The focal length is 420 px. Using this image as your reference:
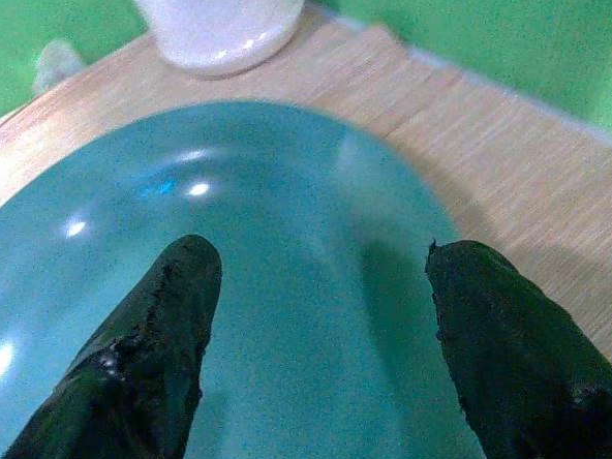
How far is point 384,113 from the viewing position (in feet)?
0.655

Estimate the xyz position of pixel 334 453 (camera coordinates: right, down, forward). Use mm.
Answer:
(8, 63, 119)

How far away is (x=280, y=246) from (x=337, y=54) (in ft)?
0.413

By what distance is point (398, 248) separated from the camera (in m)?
0.146

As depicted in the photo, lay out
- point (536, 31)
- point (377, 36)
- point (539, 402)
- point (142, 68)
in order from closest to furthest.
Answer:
point (539, 402), point (536, 31), point (377, 36), point (142, 68)

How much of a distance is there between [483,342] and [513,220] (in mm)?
93

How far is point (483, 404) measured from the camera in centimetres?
7.6

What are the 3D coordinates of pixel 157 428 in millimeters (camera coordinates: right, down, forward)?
(-23, 31, 65)

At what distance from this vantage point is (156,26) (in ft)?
0.738

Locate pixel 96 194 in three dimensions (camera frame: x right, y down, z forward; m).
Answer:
(-0.097, -0.016, 0.192)

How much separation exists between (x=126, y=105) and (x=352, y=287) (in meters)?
0.201

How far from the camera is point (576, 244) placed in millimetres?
144

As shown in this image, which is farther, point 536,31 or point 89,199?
point 89,199

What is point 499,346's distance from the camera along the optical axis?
0.071m

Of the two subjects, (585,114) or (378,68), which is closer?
(585,114)

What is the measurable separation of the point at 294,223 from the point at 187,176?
0.196 feet

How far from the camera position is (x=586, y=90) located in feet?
0.498

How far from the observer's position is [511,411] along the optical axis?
6.7 cm

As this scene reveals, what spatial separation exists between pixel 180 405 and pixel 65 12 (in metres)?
0.308

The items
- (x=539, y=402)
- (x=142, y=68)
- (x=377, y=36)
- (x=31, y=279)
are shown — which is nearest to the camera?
(x=539, y=402)

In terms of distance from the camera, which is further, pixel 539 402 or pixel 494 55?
pixel 494 55

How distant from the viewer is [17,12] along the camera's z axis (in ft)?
0.882

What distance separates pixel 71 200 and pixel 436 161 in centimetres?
16.5
